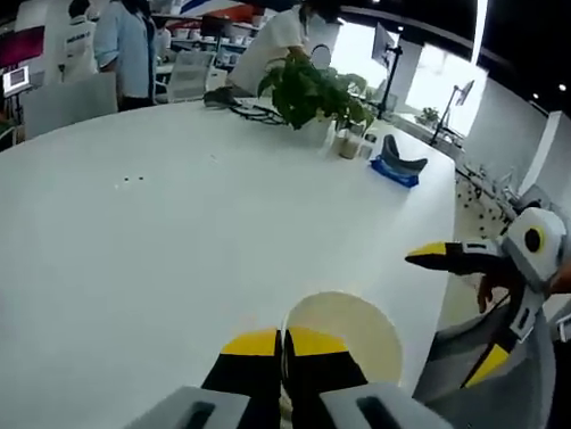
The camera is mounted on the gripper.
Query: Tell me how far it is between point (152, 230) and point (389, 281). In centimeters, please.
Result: 39.4 cm
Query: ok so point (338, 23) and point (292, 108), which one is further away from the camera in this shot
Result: Point (338, 23)
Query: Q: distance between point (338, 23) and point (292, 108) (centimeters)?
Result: 595.8 cm
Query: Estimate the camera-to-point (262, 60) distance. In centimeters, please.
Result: 130.4 cm
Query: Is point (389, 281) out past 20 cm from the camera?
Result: Yep
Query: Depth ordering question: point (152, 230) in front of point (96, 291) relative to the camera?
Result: Nope
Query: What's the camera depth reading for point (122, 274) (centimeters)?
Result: 26.2 cm
